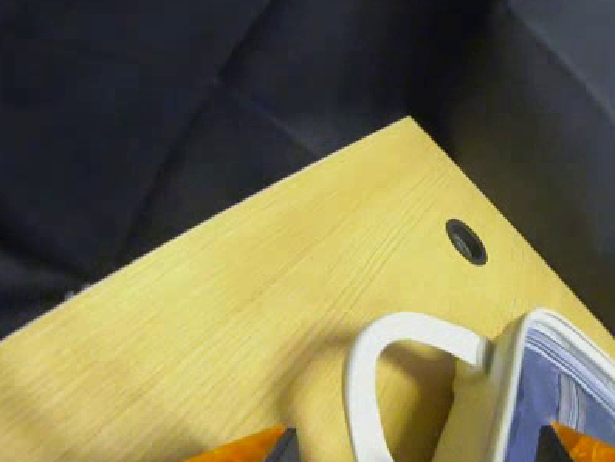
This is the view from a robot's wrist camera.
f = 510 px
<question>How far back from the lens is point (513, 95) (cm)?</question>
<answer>Around 46.3 cm</answer>
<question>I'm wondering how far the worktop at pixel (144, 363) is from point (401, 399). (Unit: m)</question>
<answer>Around 0.128 m</answer>
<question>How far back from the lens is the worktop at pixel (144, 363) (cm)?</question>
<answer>Around 17.5 cm</answer>
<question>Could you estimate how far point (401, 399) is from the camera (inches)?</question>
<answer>Around 9.1 in</answer>
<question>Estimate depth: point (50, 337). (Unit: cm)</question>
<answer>Around 15.8 cm</answer>
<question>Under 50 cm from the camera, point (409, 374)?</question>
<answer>Yes</answer>
